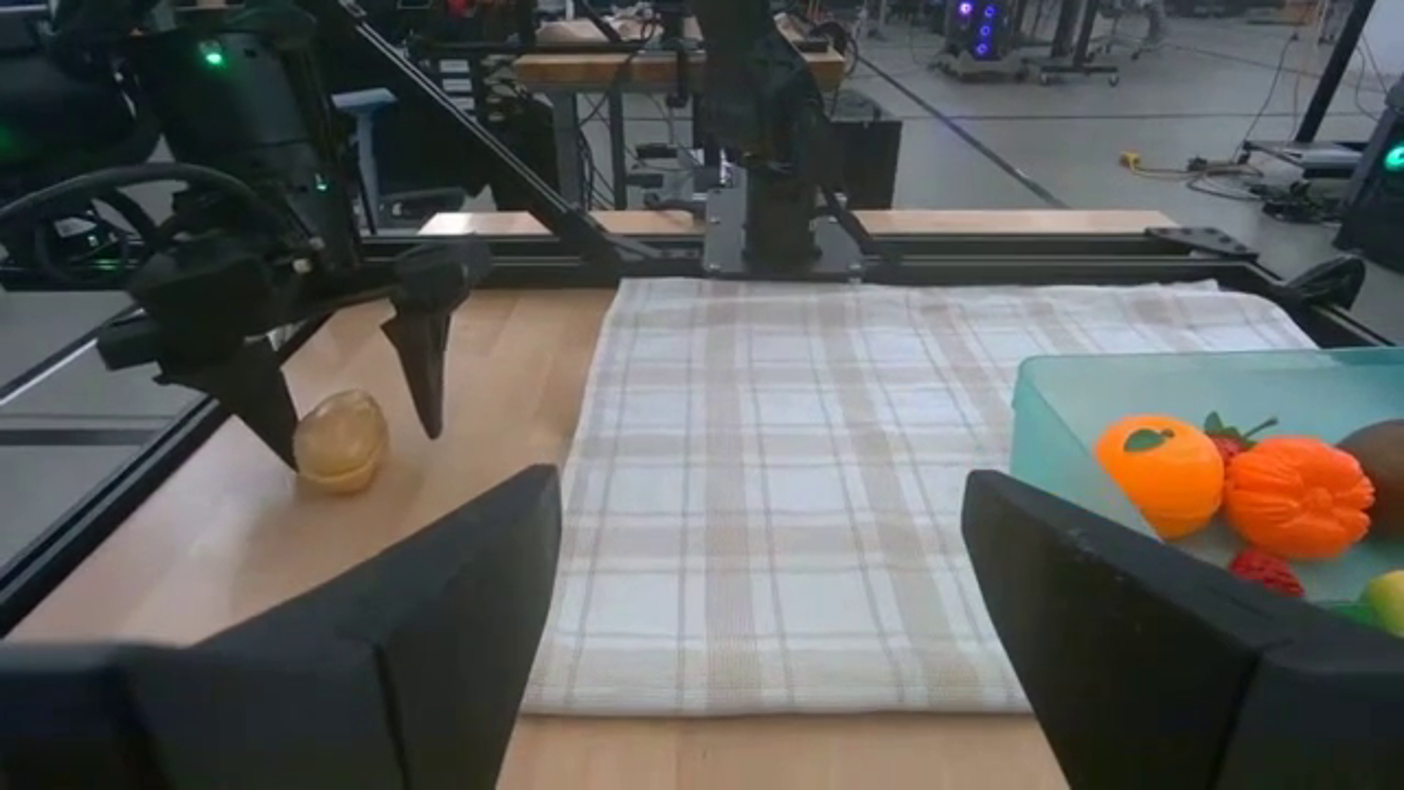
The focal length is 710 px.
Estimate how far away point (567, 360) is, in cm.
48.0
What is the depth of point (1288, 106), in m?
3.88
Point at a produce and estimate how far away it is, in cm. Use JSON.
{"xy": [1299, 492], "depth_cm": 29.5}
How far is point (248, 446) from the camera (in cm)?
40.4
